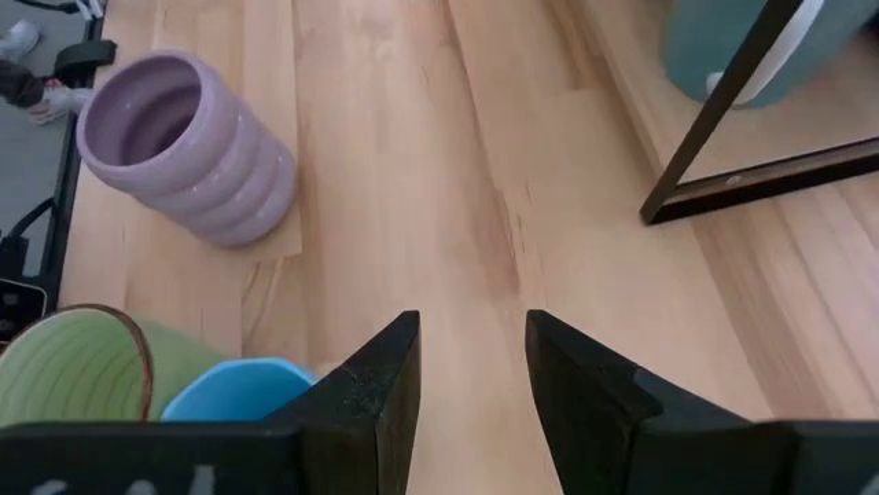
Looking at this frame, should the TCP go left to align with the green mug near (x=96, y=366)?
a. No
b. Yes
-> b. Yes
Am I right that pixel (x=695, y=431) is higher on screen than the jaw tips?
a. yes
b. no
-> b. no
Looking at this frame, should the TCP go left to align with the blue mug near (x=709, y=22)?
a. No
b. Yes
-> a. No
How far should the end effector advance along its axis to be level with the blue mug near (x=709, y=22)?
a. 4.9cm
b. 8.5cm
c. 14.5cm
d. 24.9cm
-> c. 14.5cm
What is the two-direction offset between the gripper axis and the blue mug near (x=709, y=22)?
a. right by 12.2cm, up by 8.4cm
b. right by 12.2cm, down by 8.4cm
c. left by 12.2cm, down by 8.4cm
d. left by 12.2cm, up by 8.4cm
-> a. right by 12.2cm, up by 8.4cm
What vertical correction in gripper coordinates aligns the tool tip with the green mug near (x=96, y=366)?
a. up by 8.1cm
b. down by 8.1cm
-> b. down by 8.1cm
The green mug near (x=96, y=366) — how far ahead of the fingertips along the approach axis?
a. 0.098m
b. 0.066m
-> a. 0.098m
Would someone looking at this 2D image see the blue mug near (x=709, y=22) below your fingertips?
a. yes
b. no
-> b. no
